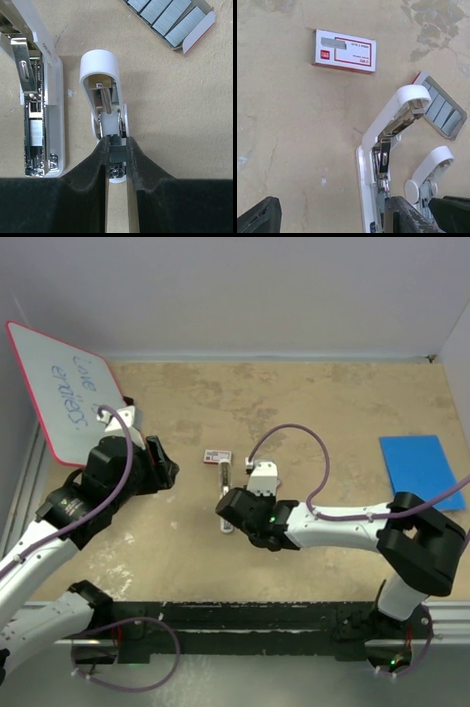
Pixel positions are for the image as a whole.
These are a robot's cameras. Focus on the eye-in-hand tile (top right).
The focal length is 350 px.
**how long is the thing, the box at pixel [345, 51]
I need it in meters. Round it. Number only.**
0.07

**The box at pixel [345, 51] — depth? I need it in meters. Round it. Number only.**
0.37

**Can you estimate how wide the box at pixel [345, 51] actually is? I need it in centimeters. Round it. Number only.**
4

